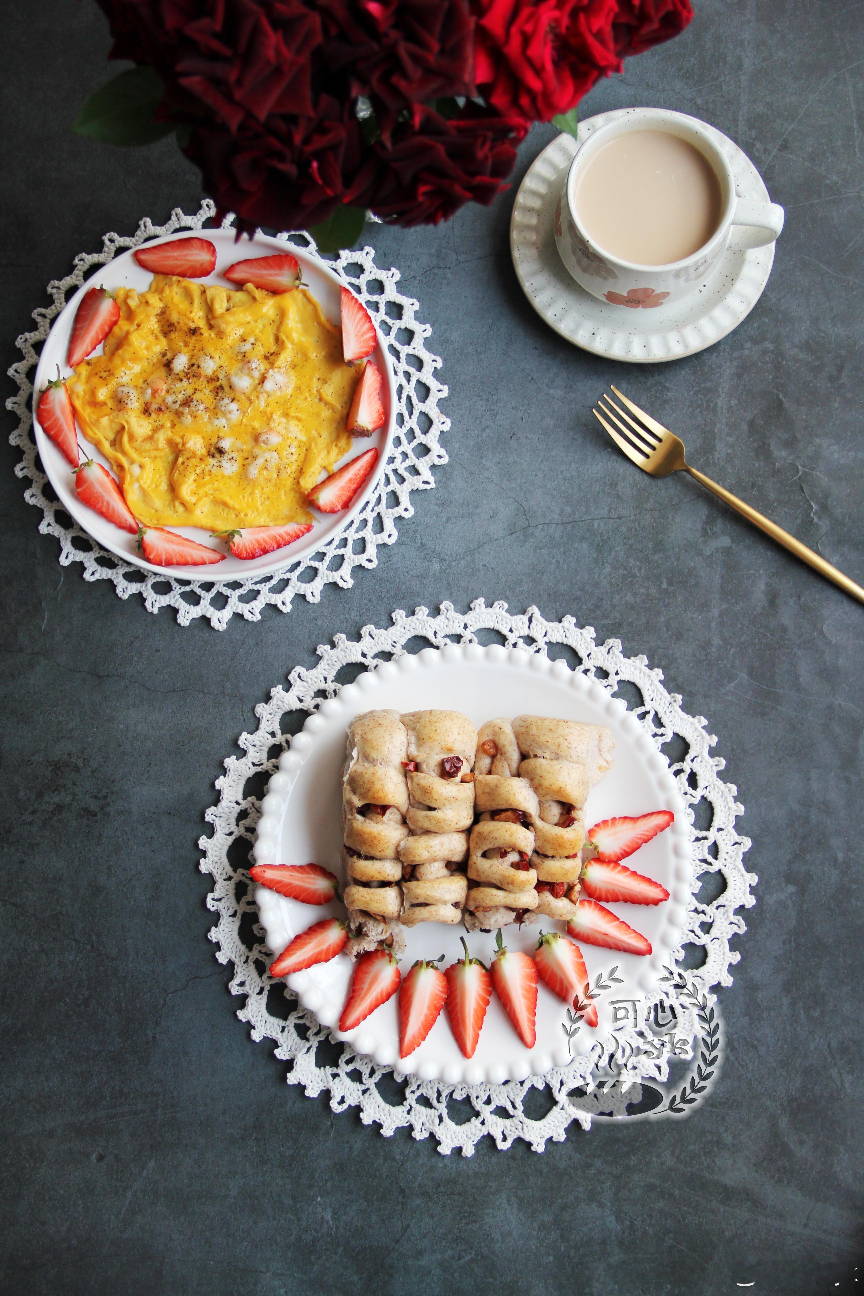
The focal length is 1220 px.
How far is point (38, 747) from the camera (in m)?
0.66
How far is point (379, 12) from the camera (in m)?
0.40
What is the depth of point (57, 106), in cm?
68.7
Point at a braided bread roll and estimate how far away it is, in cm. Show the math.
Position in the image: (373, 828)
Endpoints: (371, 948), (376, 712)
Apparent size = sqrt((376 - 371)**2 + (948 - 712)**2) = 236 px
True size ~ 11.4 cm
Distance = focal length * true size / apparent size = 1220 * 11.4 / 236 = 58.9 cm
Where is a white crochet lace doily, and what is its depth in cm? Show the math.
Position in the image: (647, 1023)
Endpoints: (258, 708), (709, 1089)
Apparent size = sqrt((709 - 258)**2 + (1089 - 708)**2) = 590 px
True size ~ 31.5 cm
Distance = focal length * true size / apparent size = 1220 * 31.5 / 590 = 65.1 cm
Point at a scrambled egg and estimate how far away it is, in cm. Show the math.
Position in the image: (216, 402)
Endpoints: (66, 384), (346, 417)
Apparent size = sqrt((346 - 66)**2 + (417 - 384)**2) = 282 px
True size ~ 15.0 cm
Distance = focal length * true size / apparent size = 1220 * 15.0 / 282 = 64.9 cm
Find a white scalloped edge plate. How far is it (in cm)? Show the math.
Position in the image: (320, 843)
Endpoints: (425, 652), (522, 1076)
Apparent size = sqrt((522 - 425)**2 + (1076 - 652)**2) = 435 px
True size ~ 22.7 cm
Distance = focal length * true size / apparent size = 1220 * 22.7 / 435 = 63.7 cm
